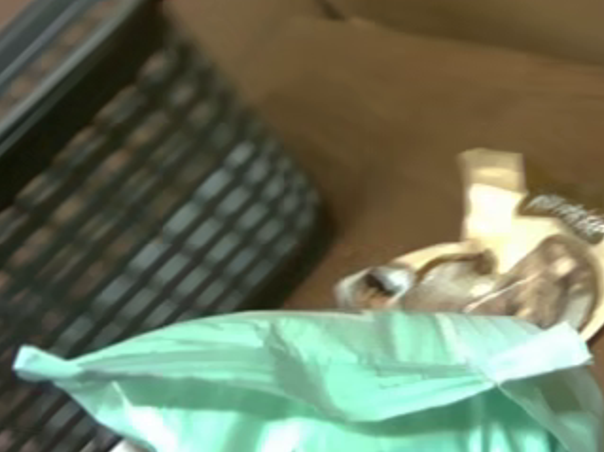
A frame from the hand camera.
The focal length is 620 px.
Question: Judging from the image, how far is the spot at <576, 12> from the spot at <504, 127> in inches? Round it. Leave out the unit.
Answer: 4

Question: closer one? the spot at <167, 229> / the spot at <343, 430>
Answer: spot at <343, 430>

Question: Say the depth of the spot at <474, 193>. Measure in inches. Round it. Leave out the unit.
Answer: 18

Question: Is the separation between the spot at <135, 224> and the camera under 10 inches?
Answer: Nope.

